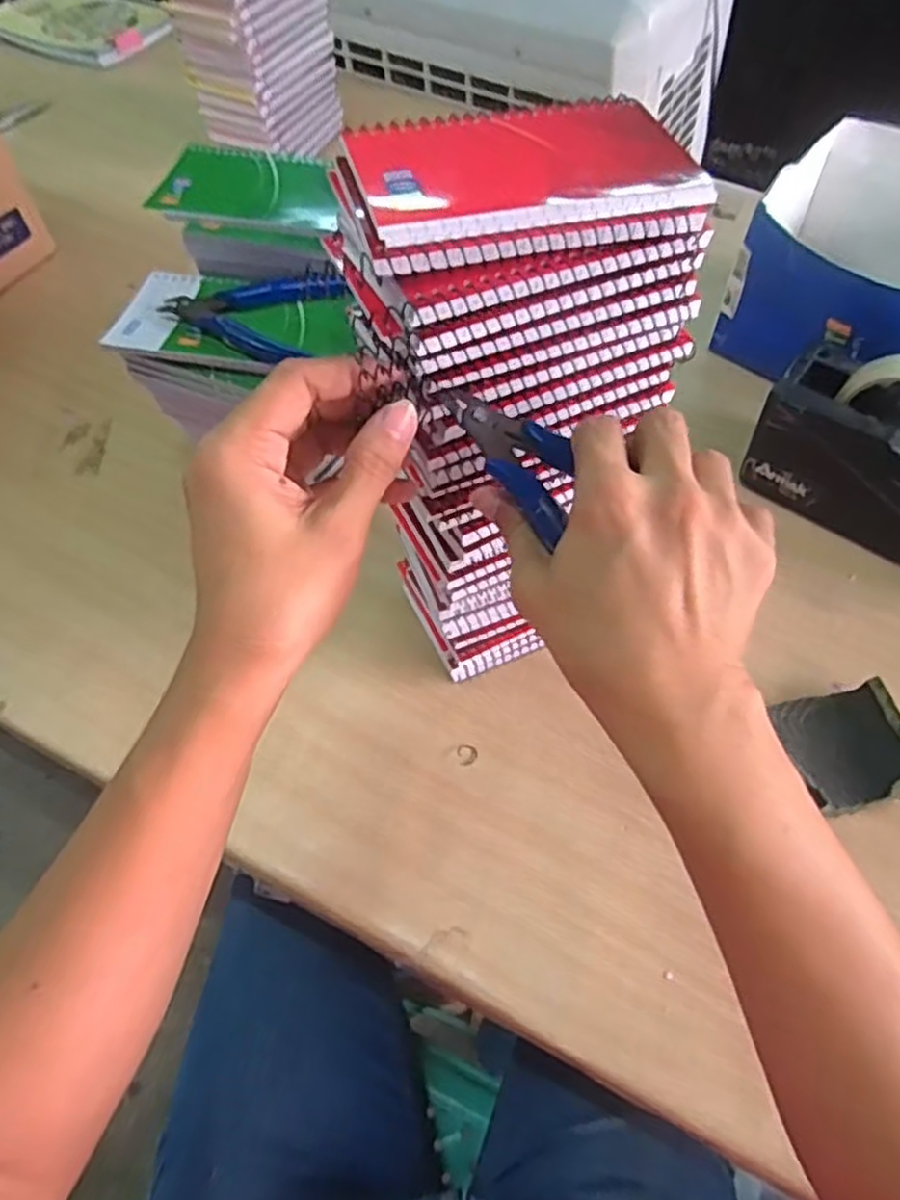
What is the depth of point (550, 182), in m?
0.288
